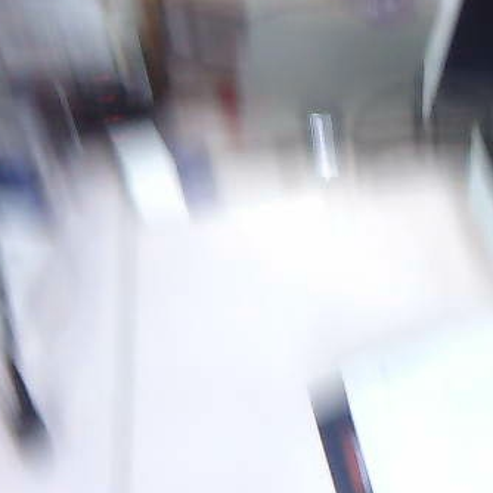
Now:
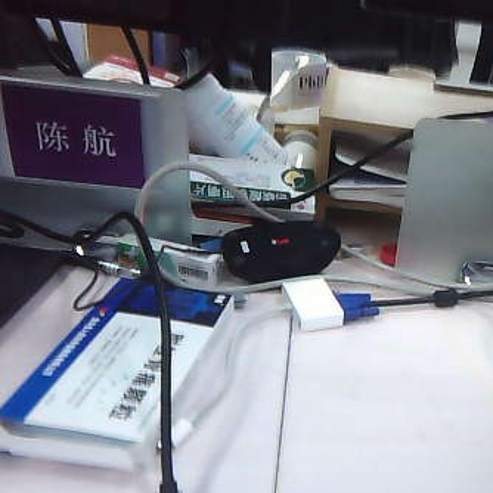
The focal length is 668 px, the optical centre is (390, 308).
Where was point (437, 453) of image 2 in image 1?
[276, 323]
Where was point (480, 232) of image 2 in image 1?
[320, 80]
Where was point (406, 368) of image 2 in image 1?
[248, 234]
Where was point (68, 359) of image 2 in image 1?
out of view
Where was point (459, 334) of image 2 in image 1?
[301, 192]
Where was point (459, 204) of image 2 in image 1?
[297, 51]
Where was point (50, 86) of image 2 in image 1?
out of view
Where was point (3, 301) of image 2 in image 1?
out of view
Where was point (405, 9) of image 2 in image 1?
out of view
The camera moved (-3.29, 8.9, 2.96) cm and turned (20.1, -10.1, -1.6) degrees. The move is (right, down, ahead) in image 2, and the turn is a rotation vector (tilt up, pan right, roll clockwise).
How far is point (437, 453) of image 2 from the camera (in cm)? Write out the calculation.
In image 1: (276, 323)
Lens distortion: small
With the camera's turn undone = (276, 323) rotated by (-20.1, 10.1, 1.6) degrees = (388, 566)
Disparity in y = 566 − 453 = 113 px
Pixels from centre = 566 − 308 = 258 px
Depth = (focal length × move down − pixels from centre × move ahead) / disparity = (668 × 8.9 − 258 × 2.96) / 113 = (5945.2 − 763.68) / 113 = 5181.52 / 113 = 45.9 cm
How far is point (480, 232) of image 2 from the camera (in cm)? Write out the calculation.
In image 1: (320, 80)
Lens distortion: small
With the camera's turn undone = (320, 80) rotated by (-20.1, 10.1, 1.6) degrees = (443, 323)
Disparity in y = 323 − 232 = 91 px
Pixels from centre = 323 − 308 = 15 px
Depth = (focal length × move down − pixels from centre × move ahead) / disparity = (668 × 8.9 − 15 × 2.96) / 91 = (5945.2 − 44.4) / 91 = 5900.8 / 91 = 64.8 cm
